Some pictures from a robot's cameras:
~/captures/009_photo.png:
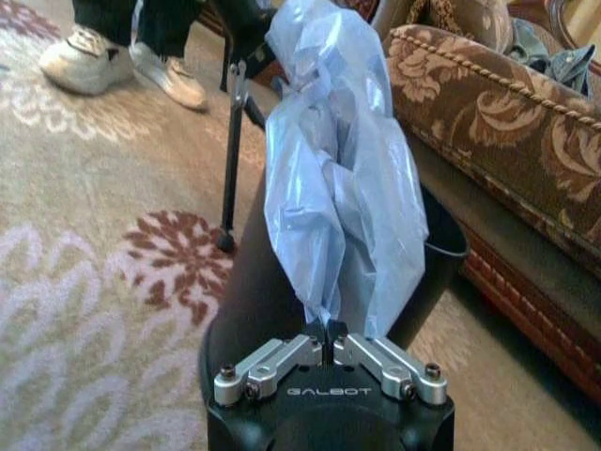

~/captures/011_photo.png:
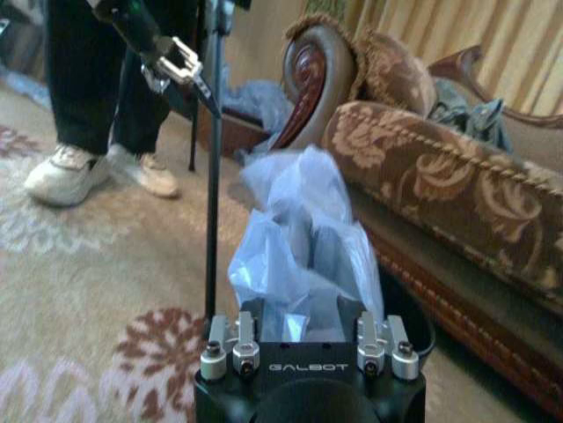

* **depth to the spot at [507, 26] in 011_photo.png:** 1880 mm
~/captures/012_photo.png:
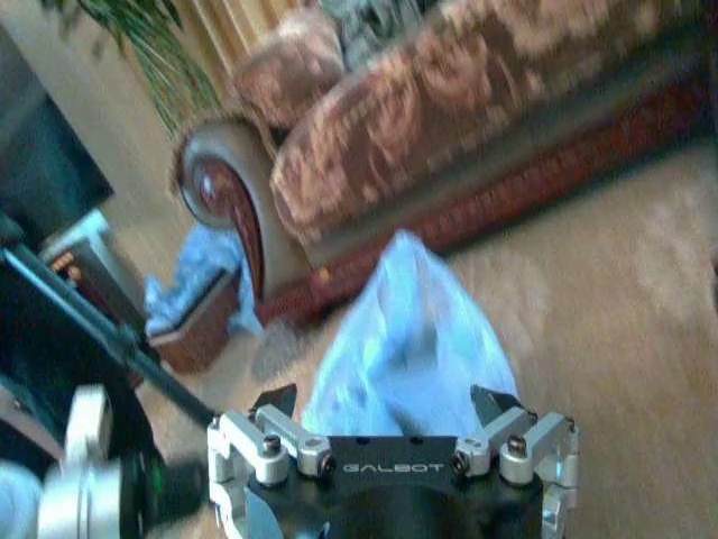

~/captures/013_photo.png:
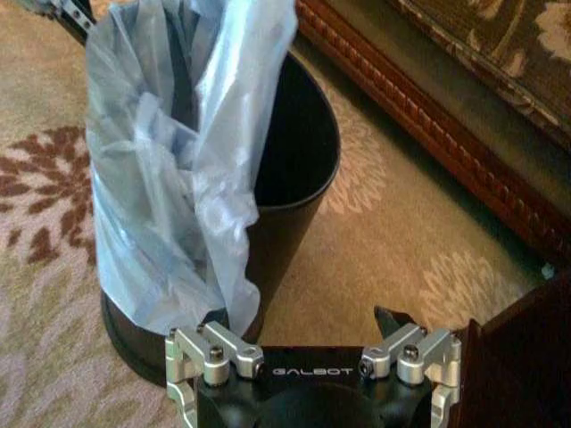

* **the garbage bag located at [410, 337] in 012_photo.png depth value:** 470 mm
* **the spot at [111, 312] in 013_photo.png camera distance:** 349 mm
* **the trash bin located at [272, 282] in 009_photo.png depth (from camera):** 284 mm
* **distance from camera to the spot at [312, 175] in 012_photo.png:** 935 mm
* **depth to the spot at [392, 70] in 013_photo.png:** 752 mm
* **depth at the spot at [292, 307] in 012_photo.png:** 1202 mm
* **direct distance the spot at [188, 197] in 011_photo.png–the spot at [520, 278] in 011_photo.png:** 985 mm
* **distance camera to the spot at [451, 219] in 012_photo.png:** 959 mm
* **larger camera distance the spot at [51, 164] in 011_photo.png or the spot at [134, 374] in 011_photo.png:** The spot at [51, 164] in 011_photo.png
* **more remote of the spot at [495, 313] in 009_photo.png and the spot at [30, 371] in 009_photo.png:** The spot at [495, 313] in 009_photo.png
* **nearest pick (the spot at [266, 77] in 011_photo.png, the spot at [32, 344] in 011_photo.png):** The spot at [32, 344] in 011_photo.png
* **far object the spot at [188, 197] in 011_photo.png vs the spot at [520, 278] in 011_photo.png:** The spot at [188, 197] in 011_photo.png
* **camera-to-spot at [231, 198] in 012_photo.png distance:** 1095 mm
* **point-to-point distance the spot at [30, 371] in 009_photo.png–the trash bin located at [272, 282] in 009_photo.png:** 248 mm
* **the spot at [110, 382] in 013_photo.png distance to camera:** 334 mm
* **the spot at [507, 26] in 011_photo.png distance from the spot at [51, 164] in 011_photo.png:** 2506 mm
